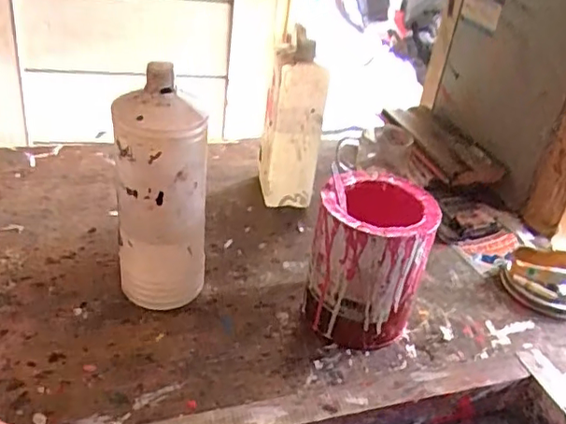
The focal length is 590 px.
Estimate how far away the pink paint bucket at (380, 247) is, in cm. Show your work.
Edges: (393, 175), (338, 344)
Physical size ≈ 17.7 cm
Apparent size = sqrt((393 - 338)^2 + (344 - 175)^2) = 178 px
Depth = focal length * physical size / apparent size = 590 * 17.7 / 178 = 58.7 cm
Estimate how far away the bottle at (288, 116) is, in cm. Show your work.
Edges: (301, 25), (275, 207)
Physical size ≈ 23.6 cm
Apparent size = sqrt((301 - 275)^2 + (207 - 25)^2) = 184 px
Depth = focal length * physical size / apparent size = 590 * 23.6 / 184 = 75.7 cm
